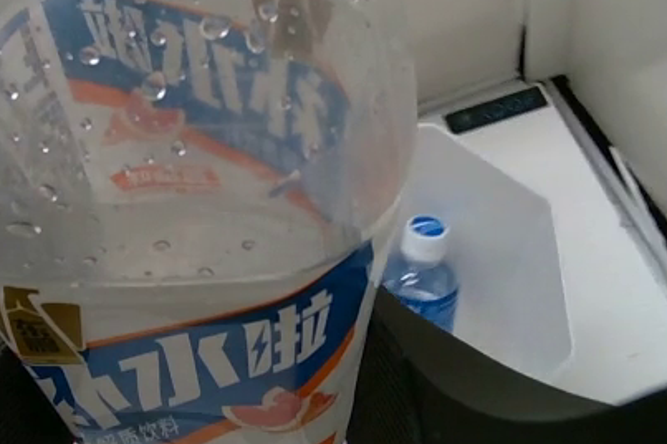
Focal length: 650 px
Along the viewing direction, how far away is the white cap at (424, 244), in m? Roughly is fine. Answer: 0.49 meters
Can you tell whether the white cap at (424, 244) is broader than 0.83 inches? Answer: Yes
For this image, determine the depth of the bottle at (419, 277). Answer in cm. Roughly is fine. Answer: 50 centimeters
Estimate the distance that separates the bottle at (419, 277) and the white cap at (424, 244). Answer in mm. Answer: 28 millimeters
